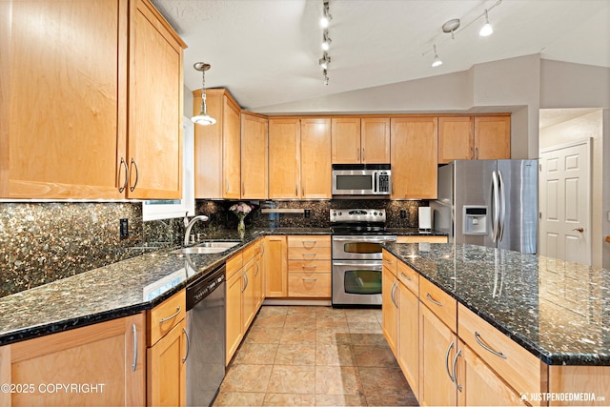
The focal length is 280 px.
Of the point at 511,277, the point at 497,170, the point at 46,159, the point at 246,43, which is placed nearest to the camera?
the point at 46,159

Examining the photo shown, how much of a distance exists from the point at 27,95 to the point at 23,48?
0.14m

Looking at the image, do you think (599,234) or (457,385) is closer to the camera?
(457,385)

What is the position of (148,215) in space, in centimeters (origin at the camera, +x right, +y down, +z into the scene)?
(-115, 9, 204)

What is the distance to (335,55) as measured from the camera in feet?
8.50

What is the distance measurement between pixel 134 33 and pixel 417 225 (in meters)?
3.66

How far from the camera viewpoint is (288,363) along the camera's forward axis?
217cm

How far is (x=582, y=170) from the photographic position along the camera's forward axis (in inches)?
139

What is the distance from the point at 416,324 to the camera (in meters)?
1.52

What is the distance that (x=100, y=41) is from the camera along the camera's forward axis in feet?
3.80

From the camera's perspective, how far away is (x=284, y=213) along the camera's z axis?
3.97 meters

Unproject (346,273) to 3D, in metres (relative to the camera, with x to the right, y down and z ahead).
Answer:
(0.49, 0.83, 3.32)

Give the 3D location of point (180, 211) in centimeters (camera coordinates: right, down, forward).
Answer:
(-120, 7, 269)

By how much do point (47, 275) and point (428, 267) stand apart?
71.1 inches

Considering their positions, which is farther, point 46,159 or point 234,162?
point 234,162

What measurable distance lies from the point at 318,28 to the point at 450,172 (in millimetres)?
2188

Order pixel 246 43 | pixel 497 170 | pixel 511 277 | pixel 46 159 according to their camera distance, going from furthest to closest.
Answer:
pixel 497 170
pixel 246 43
pixel 511 277
pixel 46 159

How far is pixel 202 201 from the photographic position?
3166mm

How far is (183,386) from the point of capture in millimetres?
1291

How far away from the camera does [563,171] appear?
3.86 metres

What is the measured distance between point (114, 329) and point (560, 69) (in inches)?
187

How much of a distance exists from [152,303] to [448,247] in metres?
1.95

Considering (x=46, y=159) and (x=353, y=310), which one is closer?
(x=46, y=159)
